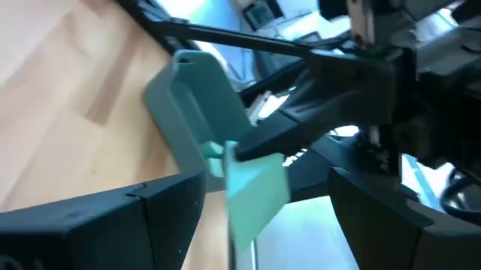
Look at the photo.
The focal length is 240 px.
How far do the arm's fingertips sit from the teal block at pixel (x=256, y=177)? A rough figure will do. roughly 4 mm
